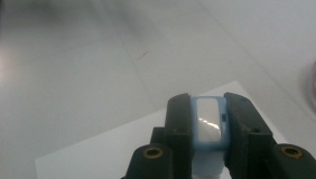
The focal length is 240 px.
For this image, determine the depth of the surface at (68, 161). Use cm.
15.8 centimeters
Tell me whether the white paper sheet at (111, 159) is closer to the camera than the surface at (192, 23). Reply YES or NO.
YES
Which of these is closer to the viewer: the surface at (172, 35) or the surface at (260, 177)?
the surface at (260, 177)
